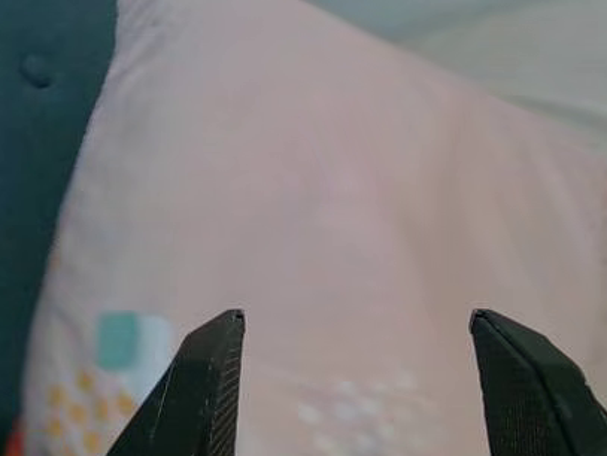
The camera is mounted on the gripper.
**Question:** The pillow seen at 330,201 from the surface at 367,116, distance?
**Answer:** My estimate is 6.5 centimetres.

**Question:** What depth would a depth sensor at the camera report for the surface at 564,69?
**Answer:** Looks like 58.4 centimetres.

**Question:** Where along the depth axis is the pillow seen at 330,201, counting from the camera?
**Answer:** It's about 29.1 centimetres away.

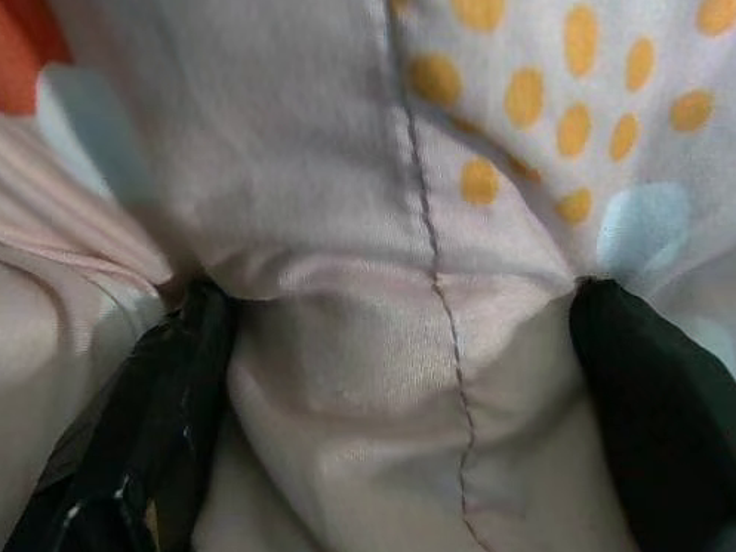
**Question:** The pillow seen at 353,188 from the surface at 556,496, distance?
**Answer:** My estimate is 5.9 centimetres.

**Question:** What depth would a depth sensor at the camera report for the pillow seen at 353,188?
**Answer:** Looks like 6.8 centimetres.

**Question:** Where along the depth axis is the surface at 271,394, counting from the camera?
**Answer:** It's about 8.5 centimetres away.

